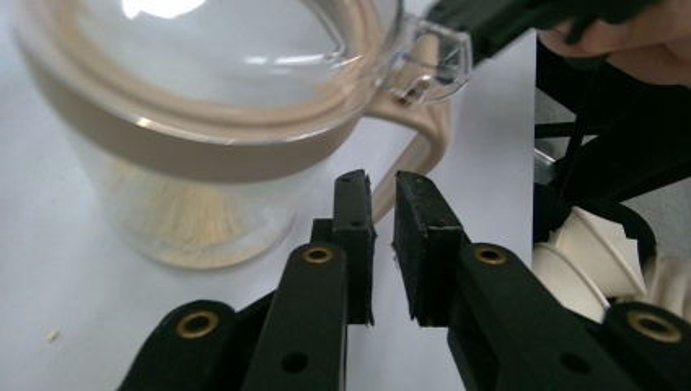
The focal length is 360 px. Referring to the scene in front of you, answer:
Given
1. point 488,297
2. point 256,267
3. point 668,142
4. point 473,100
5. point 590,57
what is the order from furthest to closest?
point 668,142, point 473,100, point 590,57, point 256,267, point 488,297

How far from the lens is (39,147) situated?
0.445 ft

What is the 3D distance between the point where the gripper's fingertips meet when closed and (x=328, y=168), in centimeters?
7.5

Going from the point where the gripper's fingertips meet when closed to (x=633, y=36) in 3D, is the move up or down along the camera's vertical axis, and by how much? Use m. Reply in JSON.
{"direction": "up", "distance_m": 0.067}

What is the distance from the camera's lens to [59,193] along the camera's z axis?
13.2 centimetres

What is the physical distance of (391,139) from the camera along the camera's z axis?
20.7cm

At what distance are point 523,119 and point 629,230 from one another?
5.69 inches

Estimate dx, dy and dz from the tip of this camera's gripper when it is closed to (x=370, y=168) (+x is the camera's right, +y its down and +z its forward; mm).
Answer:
(4, -17, 81)

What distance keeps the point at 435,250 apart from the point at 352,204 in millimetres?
23

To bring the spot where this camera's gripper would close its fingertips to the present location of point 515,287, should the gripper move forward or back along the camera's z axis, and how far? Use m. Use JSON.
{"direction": "back", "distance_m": 0.049}

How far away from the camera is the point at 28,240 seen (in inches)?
4.80

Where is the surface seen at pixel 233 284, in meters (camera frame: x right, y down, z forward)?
(-0.045, 0.035, 0.141)

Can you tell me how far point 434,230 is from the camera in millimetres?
76

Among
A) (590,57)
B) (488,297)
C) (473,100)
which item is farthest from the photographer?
(473,100)

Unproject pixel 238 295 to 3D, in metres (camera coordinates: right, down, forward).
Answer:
(-0.042, 0.040, 0.140)

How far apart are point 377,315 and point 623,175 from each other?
405mm

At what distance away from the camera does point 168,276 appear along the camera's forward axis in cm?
13.3

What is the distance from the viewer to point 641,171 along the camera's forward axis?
1.308 ft

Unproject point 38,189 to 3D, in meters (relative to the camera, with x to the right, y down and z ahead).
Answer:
(-0.113, -0.002, 0.129)

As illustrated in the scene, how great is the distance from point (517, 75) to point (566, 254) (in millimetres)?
146

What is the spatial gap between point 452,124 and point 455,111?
1.3 centimetres

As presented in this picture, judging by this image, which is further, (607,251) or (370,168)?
(607,251)

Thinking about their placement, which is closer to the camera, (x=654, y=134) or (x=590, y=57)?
(x=590, y=57)

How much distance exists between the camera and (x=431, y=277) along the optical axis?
0.079 m

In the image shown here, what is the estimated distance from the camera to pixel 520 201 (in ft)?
0.739

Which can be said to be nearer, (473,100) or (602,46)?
(602,46)
